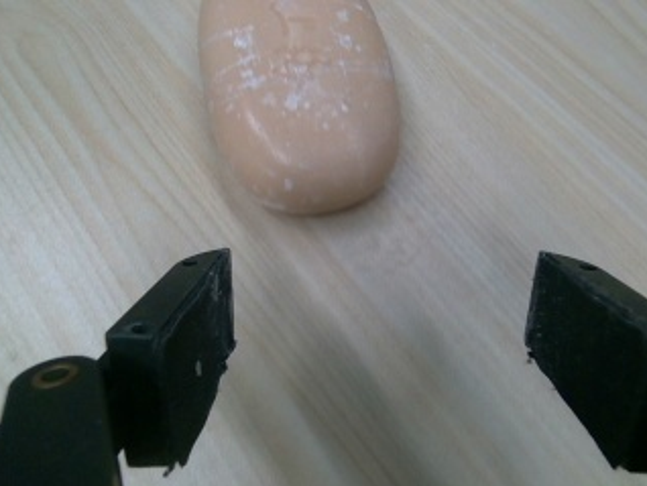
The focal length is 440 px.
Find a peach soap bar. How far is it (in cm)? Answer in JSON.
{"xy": [300, 96], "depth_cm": 12.2}
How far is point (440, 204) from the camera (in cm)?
14.7
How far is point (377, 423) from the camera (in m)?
0.13
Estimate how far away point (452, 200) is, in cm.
14.7
